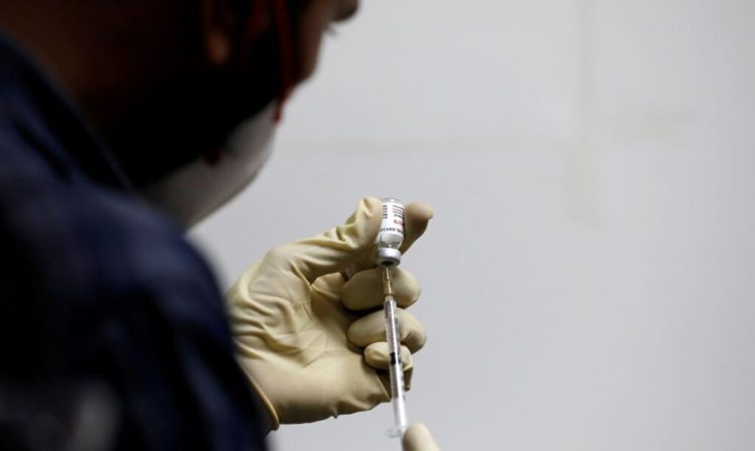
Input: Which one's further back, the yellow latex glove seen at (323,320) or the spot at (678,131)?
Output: the spot at (678,131)
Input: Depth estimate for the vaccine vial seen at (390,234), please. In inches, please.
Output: 40.0 in
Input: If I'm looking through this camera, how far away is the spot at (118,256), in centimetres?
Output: 56.8 cm
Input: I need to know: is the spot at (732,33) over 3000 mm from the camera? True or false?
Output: false
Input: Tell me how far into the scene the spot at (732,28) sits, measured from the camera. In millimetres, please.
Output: 1279 mm
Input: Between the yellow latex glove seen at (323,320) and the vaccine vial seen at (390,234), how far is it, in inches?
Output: 3.5 in
